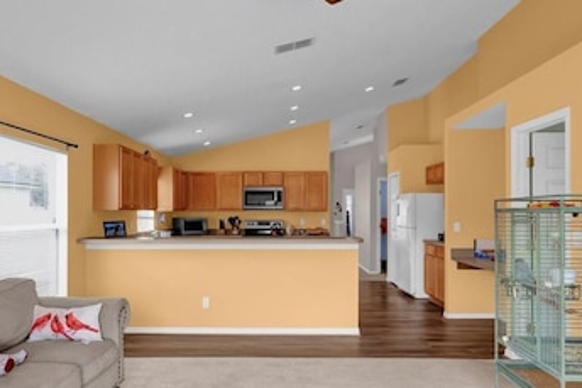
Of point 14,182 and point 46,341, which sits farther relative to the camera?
point 14,182

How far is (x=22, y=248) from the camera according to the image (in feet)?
13.3

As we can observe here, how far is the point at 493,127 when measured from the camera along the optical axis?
6592 mm

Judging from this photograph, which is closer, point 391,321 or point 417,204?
point 391,321

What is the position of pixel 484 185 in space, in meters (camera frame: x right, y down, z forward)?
(2.63, -0.09, 6.71)

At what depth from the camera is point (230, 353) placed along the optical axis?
4.52 m

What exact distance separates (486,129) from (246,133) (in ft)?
11.8

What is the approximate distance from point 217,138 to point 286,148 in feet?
4.77

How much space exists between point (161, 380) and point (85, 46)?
8.45 feet

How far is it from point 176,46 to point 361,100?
14.1ft

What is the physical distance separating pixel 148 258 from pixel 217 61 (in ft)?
7.73

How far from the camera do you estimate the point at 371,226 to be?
11.1m

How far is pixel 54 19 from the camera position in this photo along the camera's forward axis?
290 cm

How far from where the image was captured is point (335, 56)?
16.4 feet

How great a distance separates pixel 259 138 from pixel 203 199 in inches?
58.7

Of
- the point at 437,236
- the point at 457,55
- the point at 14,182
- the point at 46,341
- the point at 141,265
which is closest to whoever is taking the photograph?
the point at 46,341

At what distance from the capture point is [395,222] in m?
8.75

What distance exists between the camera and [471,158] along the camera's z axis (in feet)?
22.1

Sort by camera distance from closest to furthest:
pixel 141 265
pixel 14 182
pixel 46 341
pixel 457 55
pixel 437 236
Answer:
pixel 46 341, pixel 14 182, pixel 141 265, pixel 457 55, pixel 437 236

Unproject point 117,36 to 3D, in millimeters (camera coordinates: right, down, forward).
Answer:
(-1189, -1059, 3319)

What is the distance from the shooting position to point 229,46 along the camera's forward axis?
402 centimetres

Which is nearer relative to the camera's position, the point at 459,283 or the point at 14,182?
the point at 14,182

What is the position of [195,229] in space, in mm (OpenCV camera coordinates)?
(-1585, 605, 7789)
